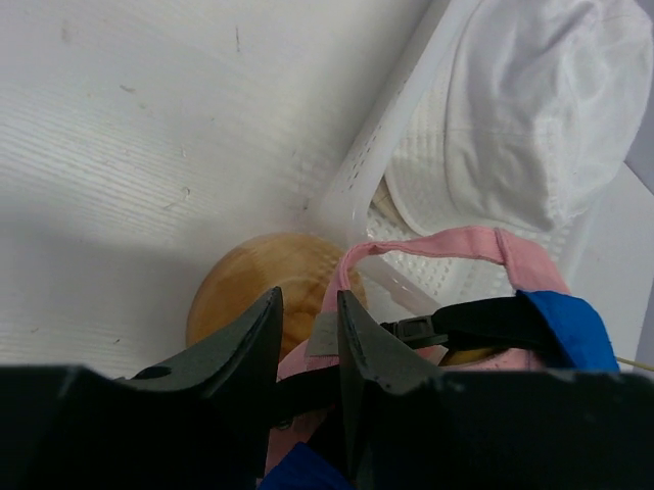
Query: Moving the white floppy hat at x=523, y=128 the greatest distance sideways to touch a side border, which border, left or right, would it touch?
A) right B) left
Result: B
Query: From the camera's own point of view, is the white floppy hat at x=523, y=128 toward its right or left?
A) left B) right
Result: B
